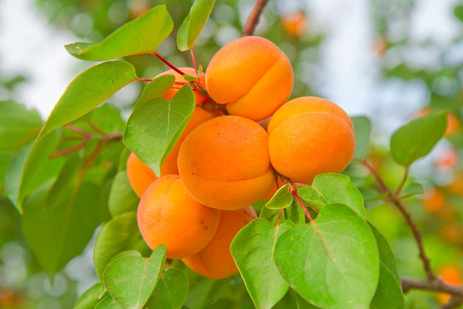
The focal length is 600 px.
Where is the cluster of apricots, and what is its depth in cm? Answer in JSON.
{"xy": [236, 155], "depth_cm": 26.7}
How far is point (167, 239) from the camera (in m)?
0.285
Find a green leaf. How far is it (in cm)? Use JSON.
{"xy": [61, 218], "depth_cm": 41.7}
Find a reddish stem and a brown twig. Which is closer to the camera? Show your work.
Reddish stem: pixel (169, 64), depth ≈ 27.3 cm
Brown twig: pixel (407, 218), depth ≈ 40.3 cm
Compare the depths: 27.3 < 40.3
Closer: reddish stem
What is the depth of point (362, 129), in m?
0.418
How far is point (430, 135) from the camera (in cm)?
37.5
